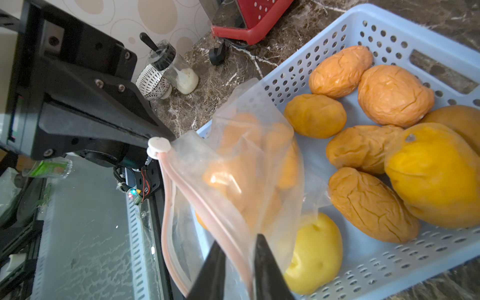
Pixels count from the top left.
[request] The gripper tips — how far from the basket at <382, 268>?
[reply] 16 cm in a straight line.
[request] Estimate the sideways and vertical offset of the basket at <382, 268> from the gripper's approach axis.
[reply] Shift 14 cm right and 8 cm down.
